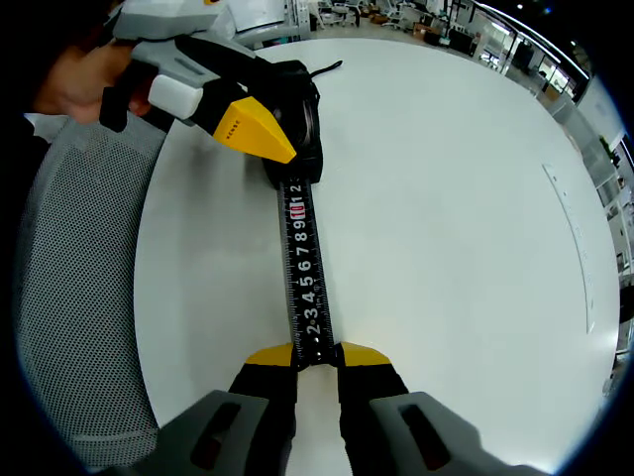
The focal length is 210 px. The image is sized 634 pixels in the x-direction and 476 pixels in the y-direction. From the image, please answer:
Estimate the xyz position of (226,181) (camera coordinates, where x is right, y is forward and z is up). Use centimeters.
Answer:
(-8.5, 17.3, 5.8)

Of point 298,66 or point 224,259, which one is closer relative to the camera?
point 298,66

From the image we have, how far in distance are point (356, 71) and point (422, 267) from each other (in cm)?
29.7

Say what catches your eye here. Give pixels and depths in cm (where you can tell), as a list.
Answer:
- black tape measure case (294, 94): 10.5 cm
- mesh chair (84, 298)

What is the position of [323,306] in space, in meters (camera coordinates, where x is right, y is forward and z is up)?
(0.002, 0.119, -0.036)

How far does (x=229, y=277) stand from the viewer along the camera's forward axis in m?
0.145

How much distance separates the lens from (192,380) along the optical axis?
119mm

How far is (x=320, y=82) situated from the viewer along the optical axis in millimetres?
223

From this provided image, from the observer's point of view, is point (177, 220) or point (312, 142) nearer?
point (312, 142)

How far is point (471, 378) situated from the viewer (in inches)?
4.25

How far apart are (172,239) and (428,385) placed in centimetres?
24.2

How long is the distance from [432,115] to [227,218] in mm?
260

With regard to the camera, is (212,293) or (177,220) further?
(177,220)

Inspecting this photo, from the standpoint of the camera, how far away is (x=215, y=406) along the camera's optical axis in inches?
1.92

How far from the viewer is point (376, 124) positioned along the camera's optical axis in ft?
0.618

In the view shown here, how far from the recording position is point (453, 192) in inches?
6.26

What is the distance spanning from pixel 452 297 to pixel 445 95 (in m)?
0.298

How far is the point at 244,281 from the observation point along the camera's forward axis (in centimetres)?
14.3
